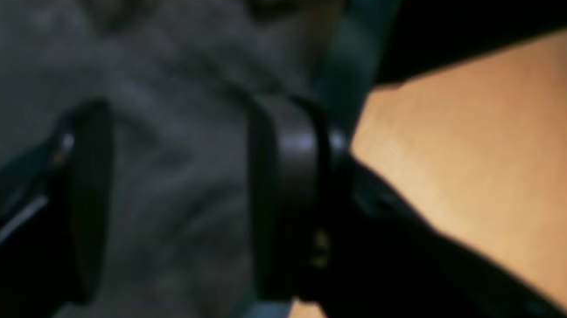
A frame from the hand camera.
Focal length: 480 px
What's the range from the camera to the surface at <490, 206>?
~135.5 cm.
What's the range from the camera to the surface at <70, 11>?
~14.8 cm.
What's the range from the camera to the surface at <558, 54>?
~155.1 cm.
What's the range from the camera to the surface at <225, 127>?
~17.4 cm.
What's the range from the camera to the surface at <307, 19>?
~21.4 cm.
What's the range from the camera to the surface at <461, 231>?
~129.7 cm.
